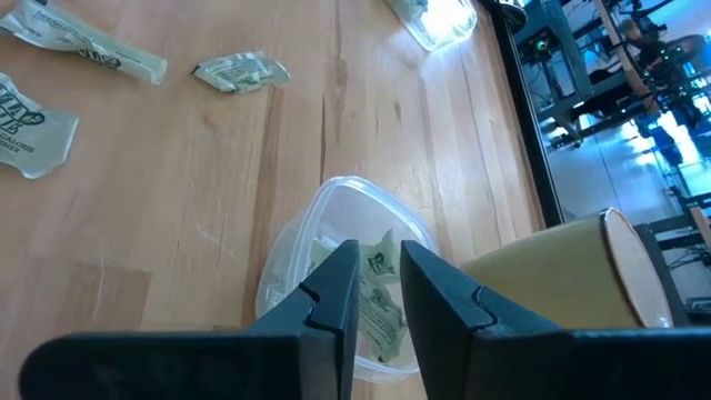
The estimated depth of pixel (x=599, y=91) from the camera is 113.9 inches.
Ranking pixel (x=411, y=291) and pixel (x=620, y=223) by depth, the farther comes out as pixel (x=620, y=223).
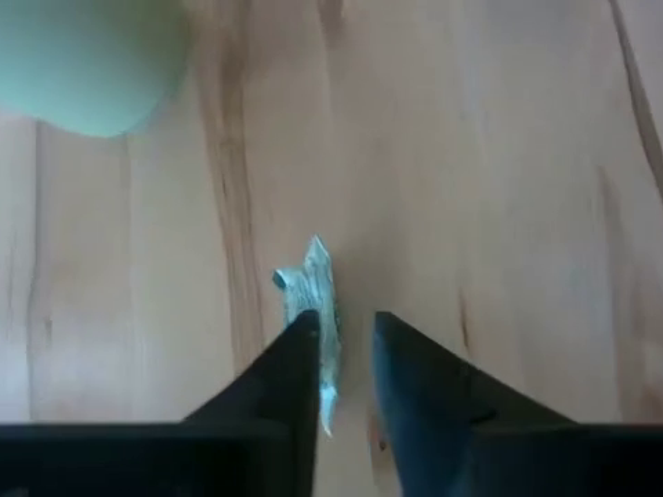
The estimated depth of pixel (x=662, y=250) from the camera is 4.4 inches.
Ranking pixel (x=258, y=388) and pixel (x=245, y=238) by depth, the farther comes out as pixel (x=245, y=238).
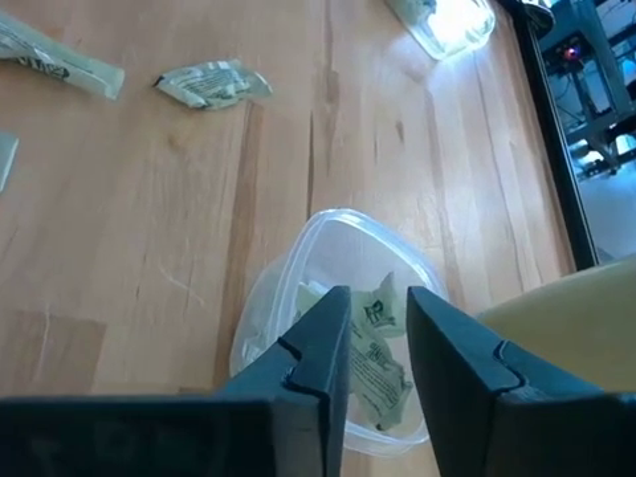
The estimated depth of pixel (x=168, y=101) from the camera is 8.4 inches.
Ranking pixel (x=582, y=126) and pixel (x=486, y=224) by depth, the farther comes out as pixel (x=582, y=126).
